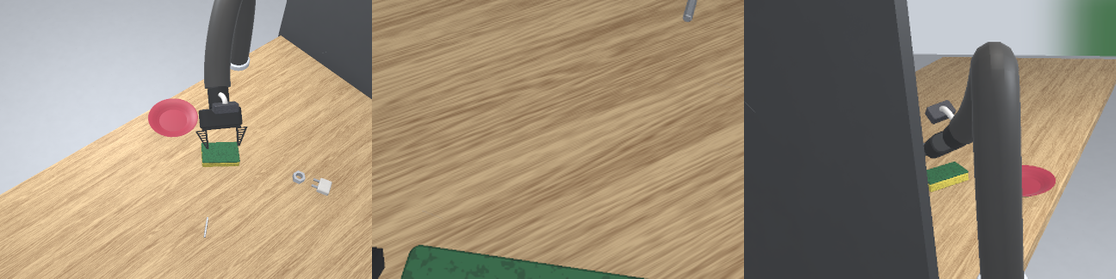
point column 444, row 175 camera depth (m): 0.21
farther one between point column 669, row 99 and point column 384, row 251: point column 669, row 99
point column 667, row 126 depth value (m): 0.24
